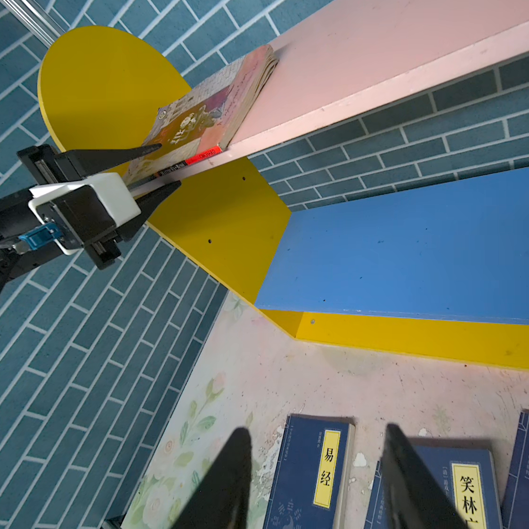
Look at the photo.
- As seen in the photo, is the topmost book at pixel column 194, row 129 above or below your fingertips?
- above
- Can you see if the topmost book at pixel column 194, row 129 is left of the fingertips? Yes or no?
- yes
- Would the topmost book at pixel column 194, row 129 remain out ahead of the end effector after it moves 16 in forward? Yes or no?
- no
